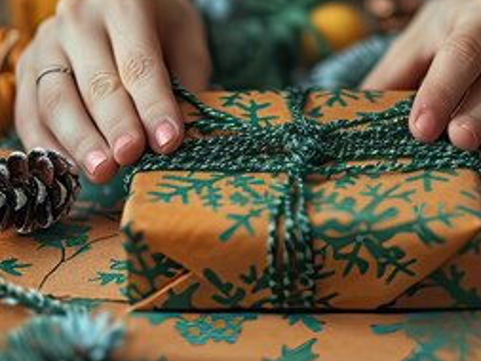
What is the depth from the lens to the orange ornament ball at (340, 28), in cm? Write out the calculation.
Edge pixels: (309, 28), (369, 28)
Physical size parallel to the image plane ≈ 4.7 cm
Size in pixels = 369 - 309 = 60 px
Focal length ≈ 1160 px
Depth = focal length * physical size / size in pixels = 1160 * 4.7 / 60 = 90.9 cm
